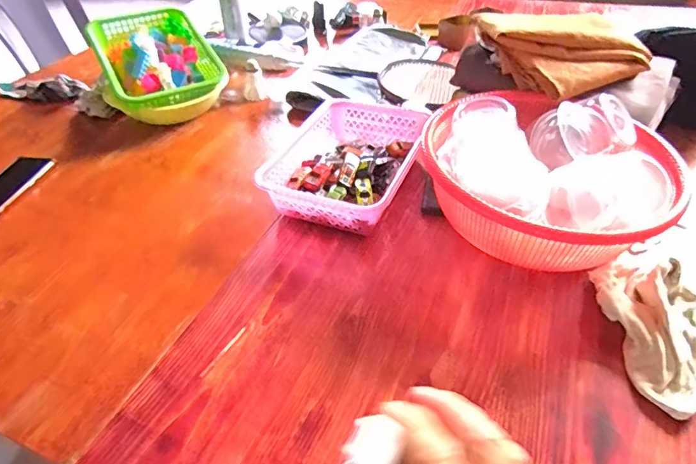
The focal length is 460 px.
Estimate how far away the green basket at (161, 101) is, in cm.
101.6
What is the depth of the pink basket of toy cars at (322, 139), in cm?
78.5
